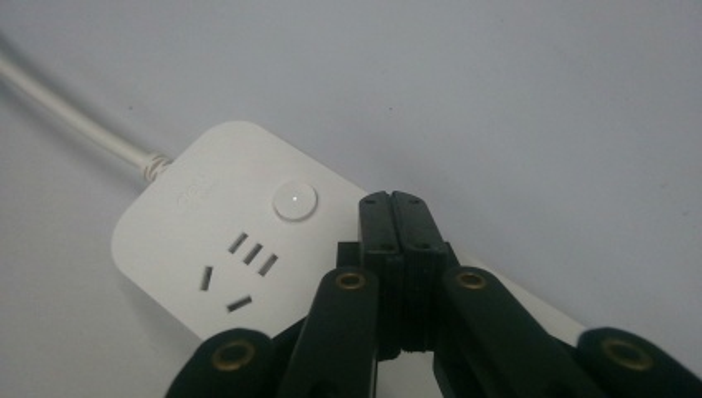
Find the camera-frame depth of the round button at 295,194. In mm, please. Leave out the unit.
121
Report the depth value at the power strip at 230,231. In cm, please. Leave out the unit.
11.8
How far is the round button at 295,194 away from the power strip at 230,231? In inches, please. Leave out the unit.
0.9
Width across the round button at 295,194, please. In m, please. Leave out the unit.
0.014
